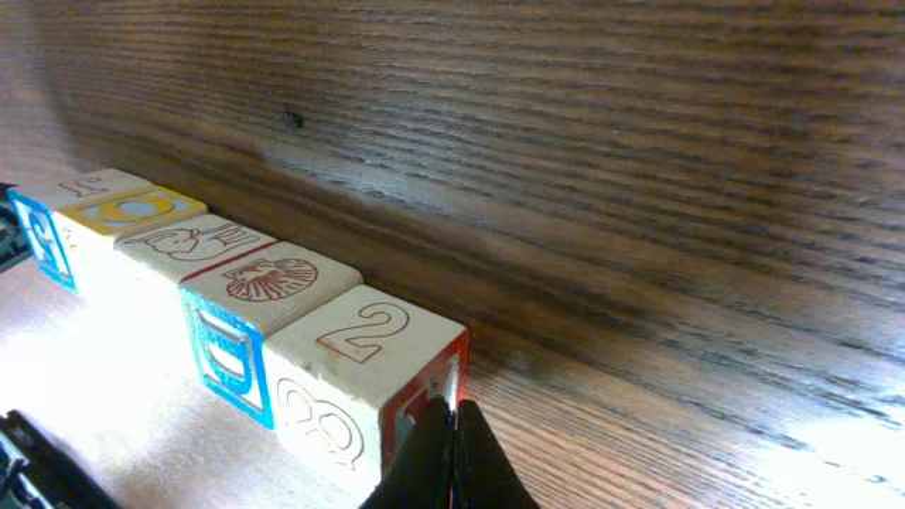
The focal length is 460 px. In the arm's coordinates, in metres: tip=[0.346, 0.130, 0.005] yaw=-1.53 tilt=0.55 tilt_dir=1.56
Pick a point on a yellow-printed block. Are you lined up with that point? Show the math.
Yellow-printed block: pixel (111, 218)
Where the gripper would land: (480, 383)
Offset right in the image ≈ -0.105 m
Offset up in the image ≈ 0.028 m
Image right, in the arm's axes = (cos(yaw), sin(yaw)) = (cos(-1.53), sin(-1.53)) = (0.041, -0.999)
Image up, in the arm's axes = (-sin(yaw), cos(yaw)) = (0.999, 0.041)
Move = offset right * image right + offset up * image up = -0.105 * (0.041, -0.999) + 0.028 * (0.999, 0.041) = (0.024, 0.106) m
Target = tip + move = (0.346, 0.130) + (0.024, 0.106) = (0.370, 0.236) m
Distance to move = sqrt(0.024^2 + 0.106^2) = 0.109 m
Lined up (within 0.02 m)? 0.109 >= 0.02, so no
